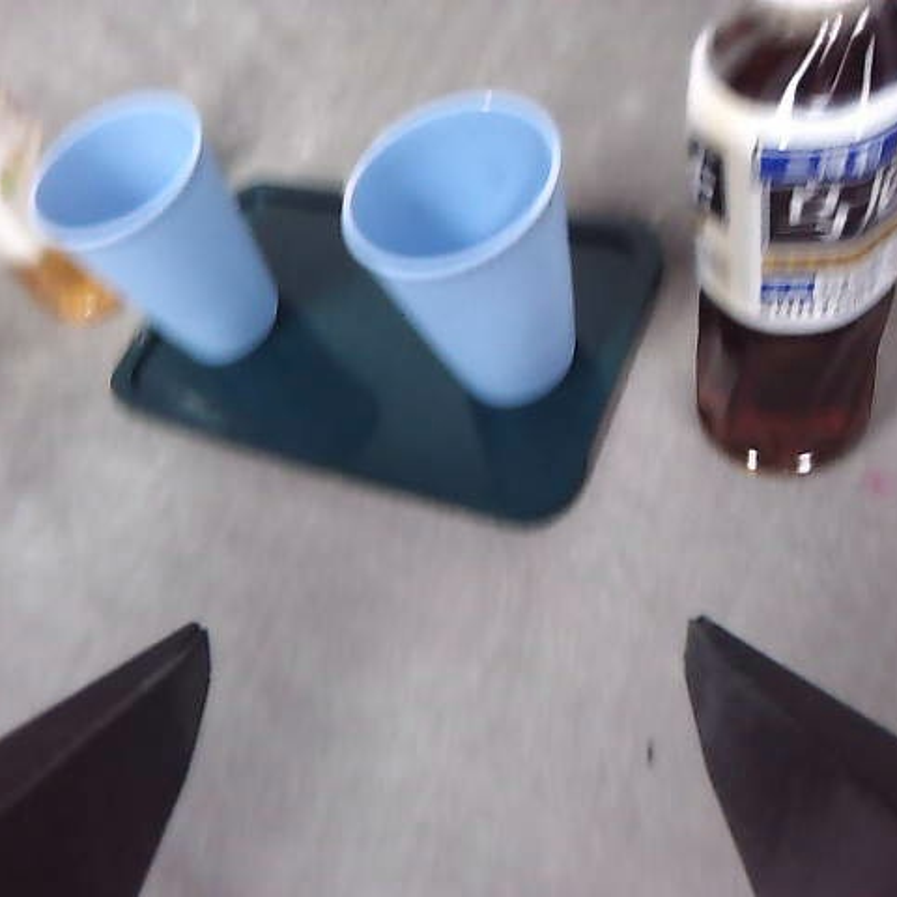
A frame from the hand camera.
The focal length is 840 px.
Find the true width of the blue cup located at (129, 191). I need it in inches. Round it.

3 inches, roughly.

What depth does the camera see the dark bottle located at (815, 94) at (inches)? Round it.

The dark bottle located at (815, 94) sits about 8 inches away.

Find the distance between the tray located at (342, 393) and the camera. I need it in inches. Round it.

That's 16 inches.

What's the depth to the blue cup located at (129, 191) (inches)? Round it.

I'd say 16 inches.

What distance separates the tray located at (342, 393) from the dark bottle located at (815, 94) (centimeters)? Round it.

Somewhere around 27 centimeters.

